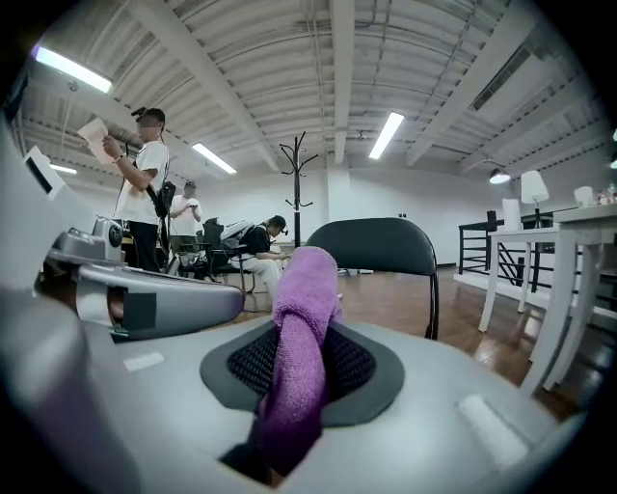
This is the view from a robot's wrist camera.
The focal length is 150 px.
Less than 4.3 cm between the lens and the spot at 202,305? Reply YES or NO.
NO
Tell me the distance from the viewpoint to the spot at 388,265. (Unit: centimeters) A rough figure will do. Digits only.
38
I need to know if the spot at 362,112 is closer than 100 cm to the camera. Reply YES or NO.
NO
Is the spot at 420,295 or is the spot at 413,214 the farther one from the camera?
spot at 413,214
hey which is further back, the spot at 416,262 or the spot at 353,252
spot at 353,252
